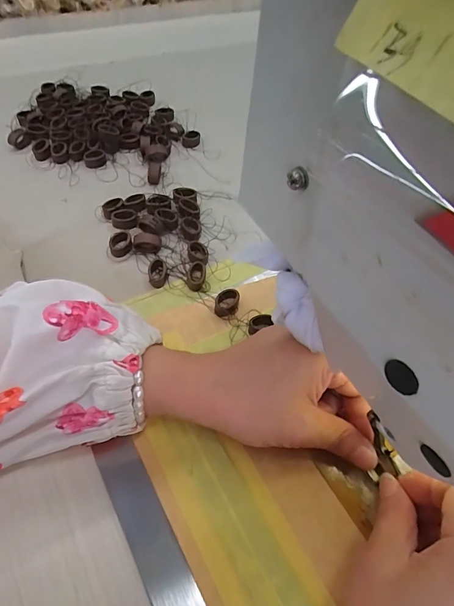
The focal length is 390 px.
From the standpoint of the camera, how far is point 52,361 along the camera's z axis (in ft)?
0.601

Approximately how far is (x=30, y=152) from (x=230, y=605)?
0.387 meters

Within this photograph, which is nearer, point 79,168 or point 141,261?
point 141,261

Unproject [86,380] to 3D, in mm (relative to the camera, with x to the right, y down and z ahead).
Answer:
(-67, 37, 186)

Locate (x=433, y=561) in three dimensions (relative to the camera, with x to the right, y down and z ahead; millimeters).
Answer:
(80, 100, 150)

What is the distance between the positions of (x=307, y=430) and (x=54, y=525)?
140 mm

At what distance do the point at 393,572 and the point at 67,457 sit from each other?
0.173 m

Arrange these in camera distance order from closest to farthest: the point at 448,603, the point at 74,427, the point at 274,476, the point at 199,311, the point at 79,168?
1. the point at 448,603
2. the point at 74,427
3. the point at 274,476
4. the point at 199,311
5. the point at 79,168

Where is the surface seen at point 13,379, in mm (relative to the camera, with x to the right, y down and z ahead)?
(-96, 34, 173)

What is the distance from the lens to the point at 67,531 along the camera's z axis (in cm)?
20.0

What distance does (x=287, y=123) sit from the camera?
4.94 inches

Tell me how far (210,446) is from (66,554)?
3.50 inches

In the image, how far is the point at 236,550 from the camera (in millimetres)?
196

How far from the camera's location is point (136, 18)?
594 millimetres

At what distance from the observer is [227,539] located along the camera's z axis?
19.9cm

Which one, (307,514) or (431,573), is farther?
(307,514)

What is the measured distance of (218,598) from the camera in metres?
0.185

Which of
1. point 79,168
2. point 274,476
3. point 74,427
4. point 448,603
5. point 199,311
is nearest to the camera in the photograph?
point 448,603

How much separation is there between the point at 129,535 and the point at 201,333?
12.7 centimetres

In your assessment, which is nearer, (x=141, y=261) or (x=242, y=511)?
(x=242, y=511)

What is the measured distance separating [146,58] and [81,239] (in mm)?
378

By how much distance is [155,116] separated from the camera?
1.379 ft

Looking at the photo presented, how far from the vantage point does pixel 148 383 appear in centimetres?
19.4
